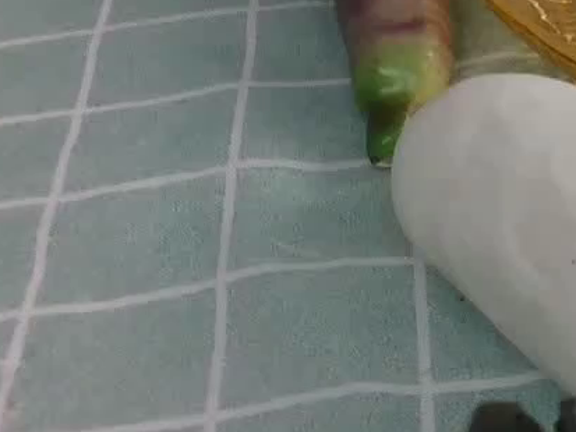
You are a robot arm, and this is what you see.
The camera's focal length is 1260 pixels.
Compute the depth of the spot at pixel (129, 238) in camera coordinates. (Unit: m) Close to 0.332 m.
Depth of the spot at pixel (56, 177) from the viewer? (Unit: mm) That's 357 mm.
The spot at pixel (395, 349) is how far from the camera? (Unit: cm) Roughly 28.6 cm.
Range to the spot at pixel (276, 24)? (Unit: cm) Roughly 39.3 cm from the viewpoint.
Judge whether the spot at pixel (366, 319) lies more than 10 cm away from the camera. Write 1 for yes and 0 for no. 1
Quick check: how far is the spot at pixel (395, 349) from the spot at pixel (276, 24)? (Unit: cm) That's roughly 14.2 cm.
